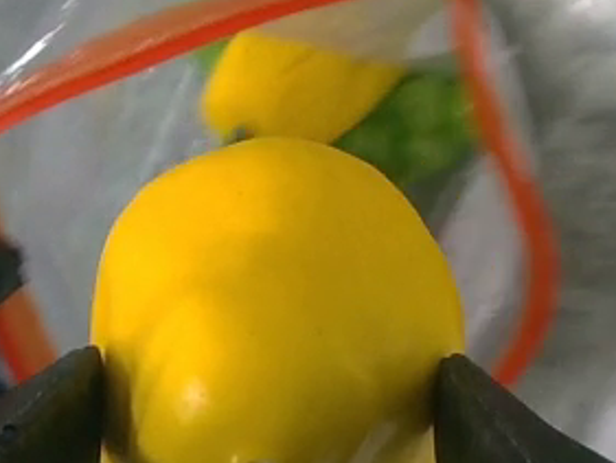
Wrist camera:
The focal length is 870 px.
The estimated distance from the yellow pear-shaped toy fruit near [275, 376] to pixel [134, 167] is 372 mm.
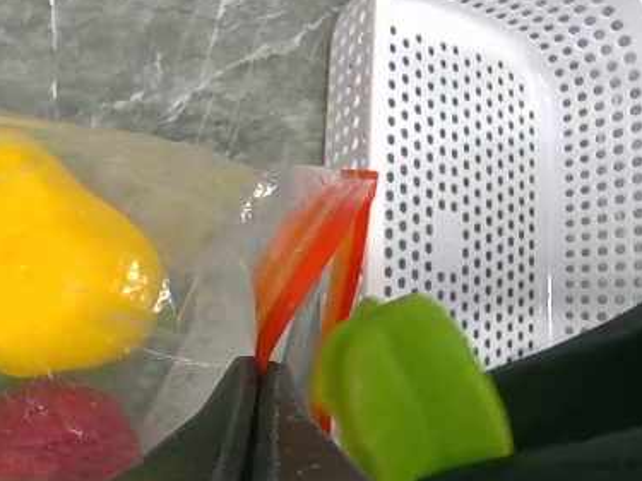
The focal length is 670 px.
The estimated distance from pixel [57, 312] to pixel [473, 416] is 151 mm.
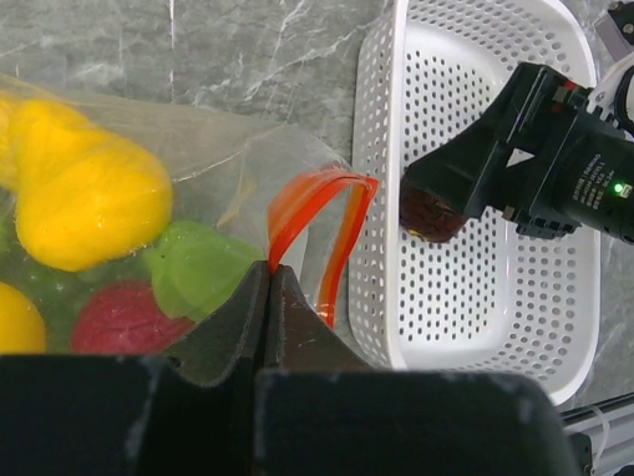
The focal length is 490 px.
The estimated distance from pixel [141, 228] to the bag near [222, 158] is 118 mm.
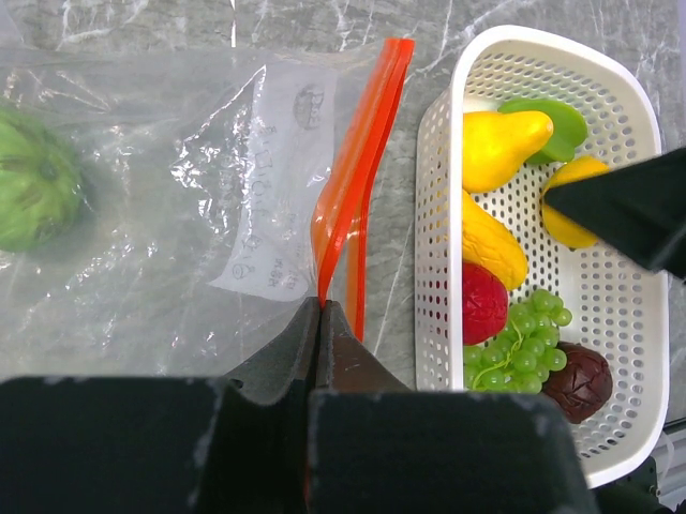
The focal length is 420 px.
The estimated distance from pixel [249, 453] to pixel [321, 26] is 371 mm.
